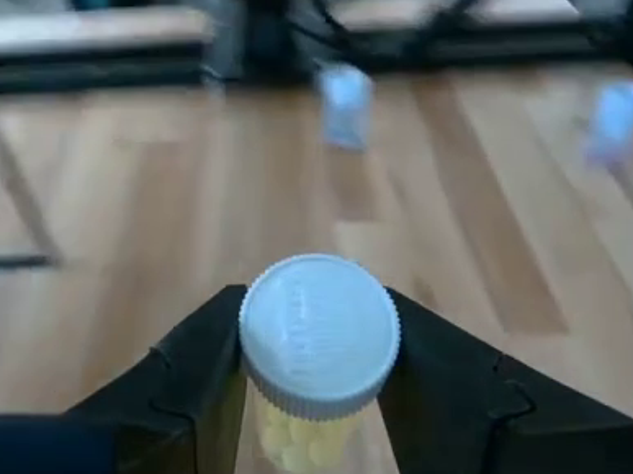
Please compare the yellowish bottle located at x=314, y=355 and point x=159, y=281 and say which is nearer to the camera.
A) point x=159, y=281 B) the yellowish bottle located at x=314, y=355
B
